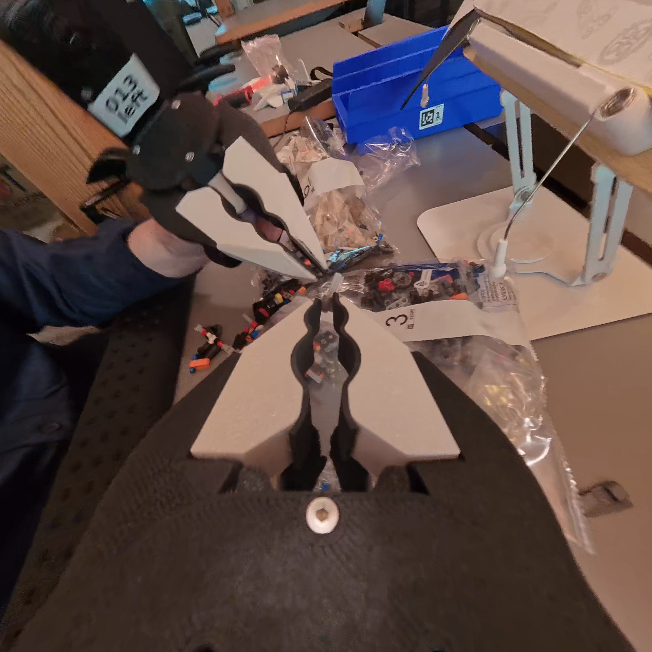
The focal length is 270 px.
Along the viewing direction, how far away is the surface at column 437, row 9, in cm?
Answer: 296.2 cm.
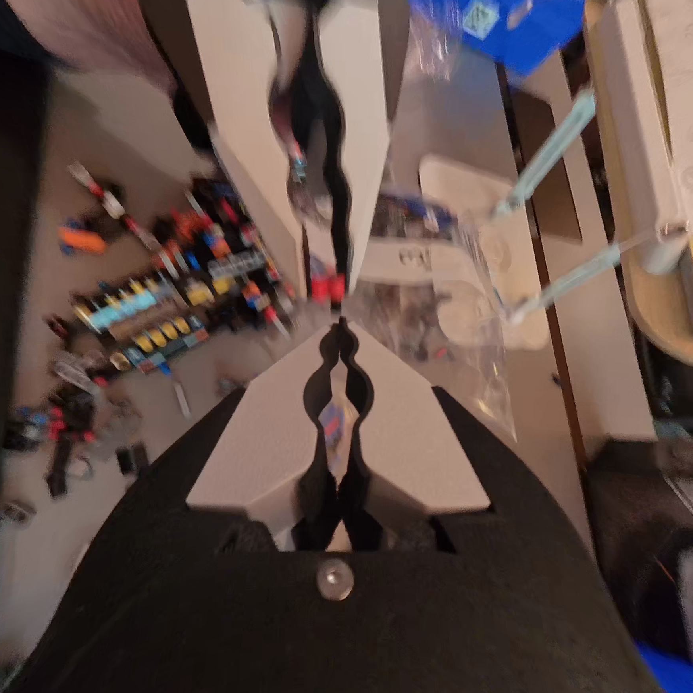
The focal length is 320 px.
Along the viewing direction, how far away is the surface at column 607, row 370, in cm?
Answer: 43.2 cm.
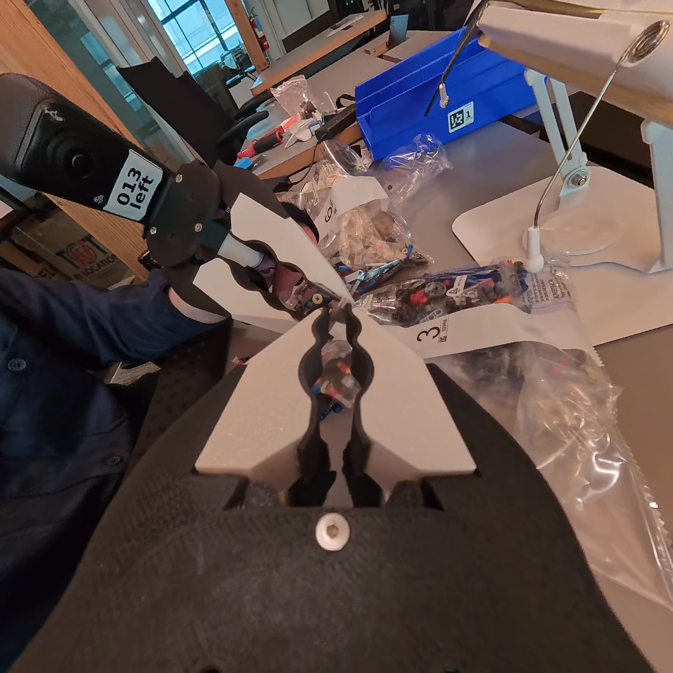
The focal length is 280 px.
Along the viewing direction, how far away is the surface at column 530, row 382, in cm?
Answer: 18.3 cm.
